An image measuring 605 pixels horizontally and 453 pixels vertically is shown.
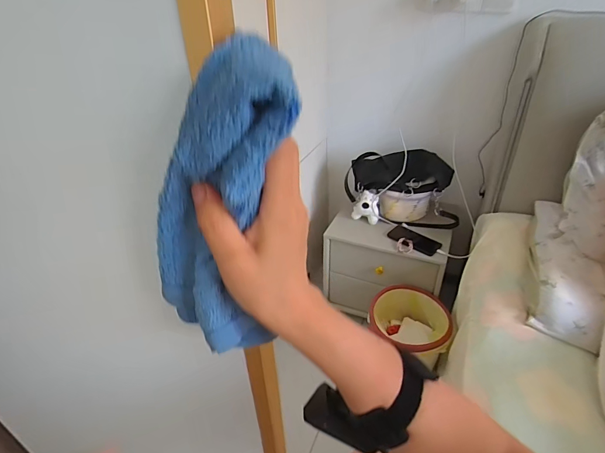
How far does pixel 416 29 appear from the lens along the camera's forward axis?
40.08 inches

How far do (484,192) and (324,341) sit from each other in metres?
1.154

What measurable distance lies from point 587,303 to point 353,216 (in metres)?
0.734

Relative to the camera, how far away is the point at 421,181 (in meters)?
1.181

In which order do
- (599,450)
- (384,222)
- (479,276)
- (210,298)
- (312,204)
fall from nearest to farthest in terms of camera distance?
(210,298) < (599,450) < (479,276) < (384,222) < (312,204)

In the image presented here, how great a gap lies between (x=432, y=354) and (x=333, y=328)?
3.112 ft

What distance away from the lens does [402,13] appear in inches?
40.44

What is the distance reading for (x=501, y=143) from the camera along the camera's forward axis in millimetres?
1083

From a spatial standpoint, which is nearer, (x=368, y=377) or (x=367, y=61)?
(x=368, y=377)

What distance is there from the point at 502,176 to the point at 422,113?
0.319 m

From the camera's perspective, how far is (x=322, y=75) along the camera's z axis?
1290mm

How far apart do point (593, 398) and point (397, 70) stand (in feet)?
3.064

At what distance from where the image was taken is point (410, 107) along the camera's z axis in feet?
3.717

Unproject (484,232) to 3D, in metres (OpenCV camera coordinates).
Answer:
(0.545, 0.017, 1.075)

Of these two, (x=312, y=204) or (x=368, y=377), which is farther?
(x=312, y=204)

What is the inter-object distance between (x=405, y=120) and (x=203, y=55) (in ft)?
3.471

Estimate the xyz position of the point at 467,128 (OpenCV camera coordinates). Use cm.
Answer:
(54.1, -31.9, 117.4)

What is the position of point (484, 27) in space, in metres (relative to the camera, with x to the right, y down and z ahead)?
(0.519, -0.566, 1.020)

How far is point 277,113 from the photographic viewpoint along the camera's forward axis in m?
0.184

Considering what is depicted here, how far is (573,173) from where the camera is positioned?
91.3cm

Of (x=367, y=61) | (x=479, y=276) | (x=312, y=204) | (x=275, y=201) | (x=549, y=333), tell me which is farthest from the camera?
(x=312, y=204)

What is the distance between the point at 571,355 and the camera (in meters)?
0.739
